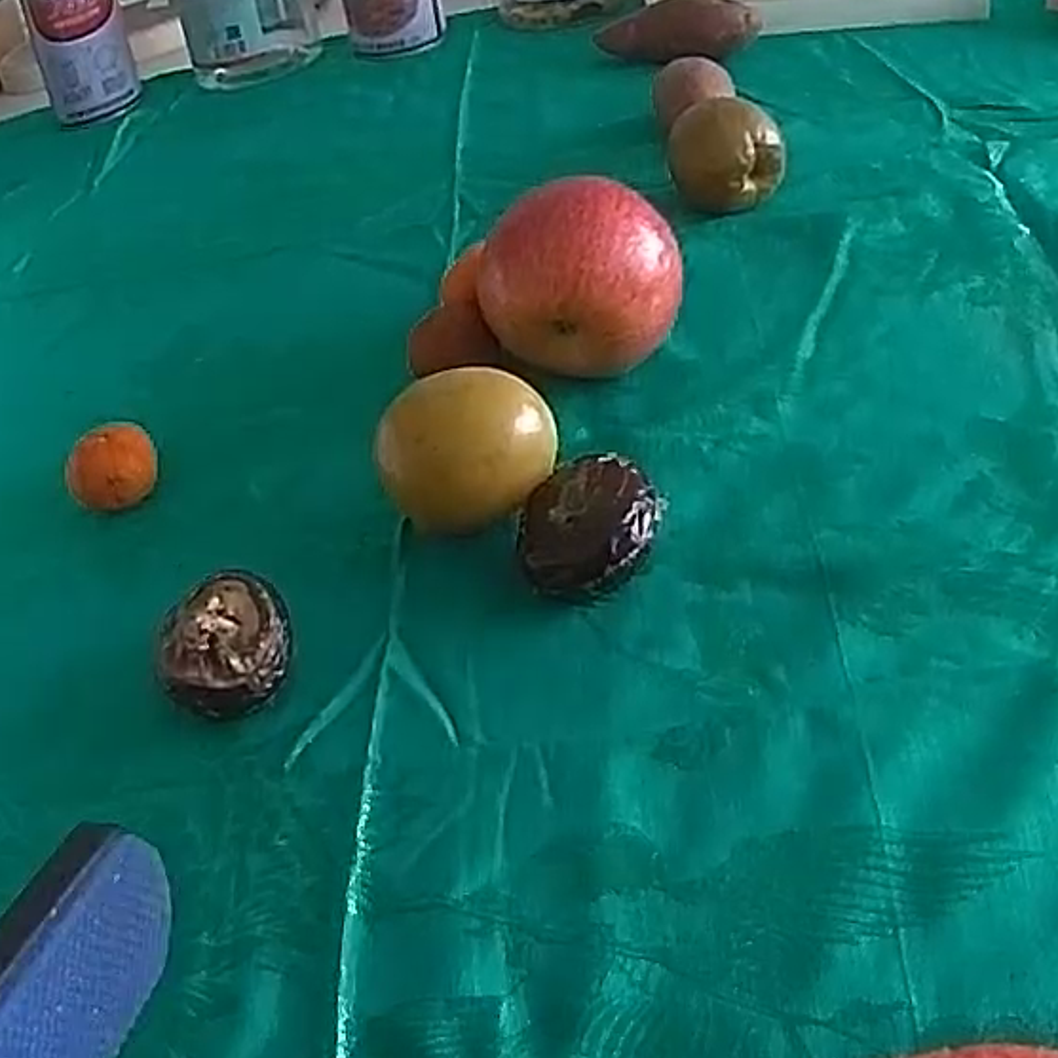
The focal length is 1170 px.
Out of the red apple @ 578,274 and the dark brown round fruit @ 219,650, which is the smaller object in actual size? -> dark brown round fruit
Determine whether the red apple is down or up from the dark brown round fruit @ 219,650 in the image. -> up
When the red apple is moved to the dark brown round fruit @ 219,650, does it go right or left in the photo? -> left
